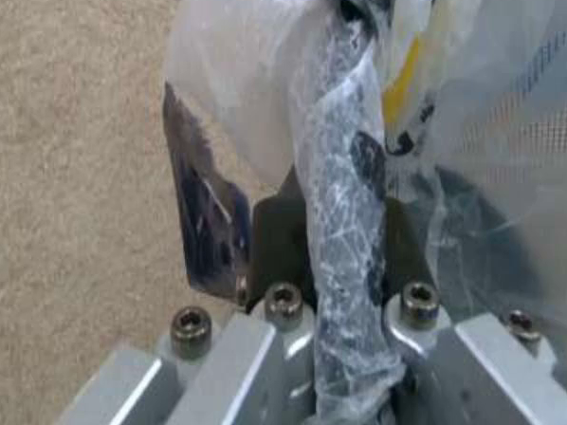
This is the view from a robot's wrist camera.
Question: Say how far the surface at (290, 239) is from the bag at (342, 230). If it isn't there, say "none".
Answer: Roughly 1.8 cm.

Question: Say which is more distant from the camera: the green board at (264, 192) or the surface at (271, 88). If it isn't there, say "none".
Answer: none

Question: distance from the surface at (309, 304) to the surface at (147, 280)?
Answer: roughly 21.7 cm

